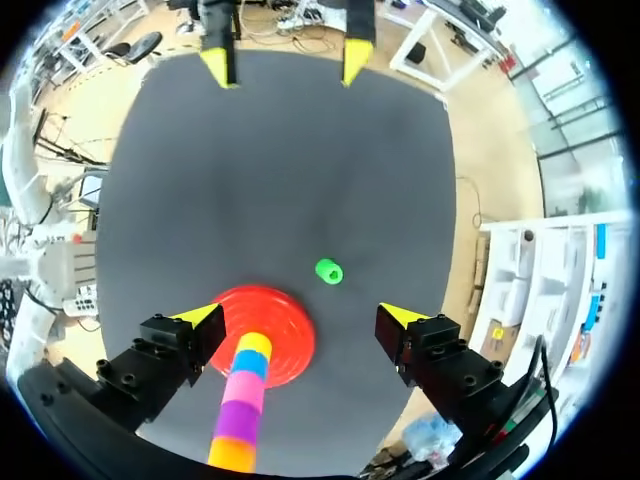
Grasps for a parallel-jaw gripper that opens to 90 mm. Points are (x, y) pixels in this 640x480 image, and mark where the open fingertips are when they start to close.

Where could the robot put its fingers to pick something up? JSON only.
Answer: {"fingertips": [[316, 282], [338, 257]]}

